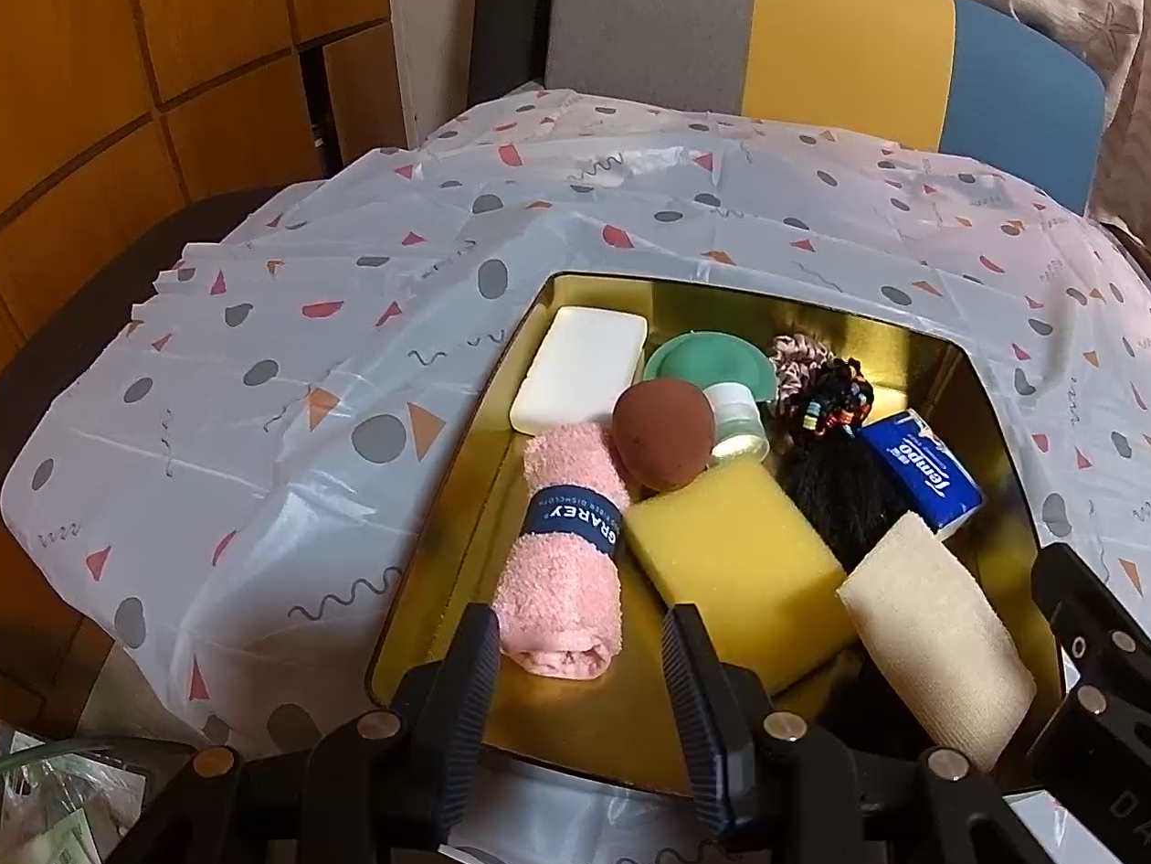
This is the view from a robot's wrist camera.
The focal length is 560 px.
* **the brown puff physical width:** 2 in.
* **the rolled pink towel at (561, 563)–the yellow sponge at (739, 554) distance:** 3 in.
